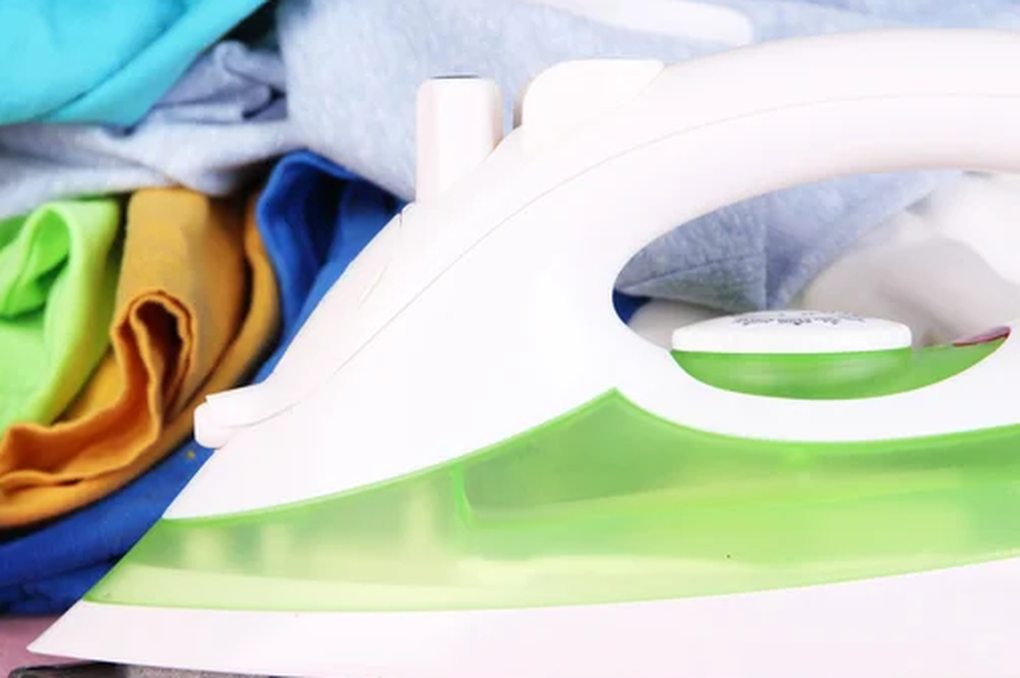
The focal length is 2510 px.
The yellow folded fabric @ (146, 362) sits 0.62 m from the camera.
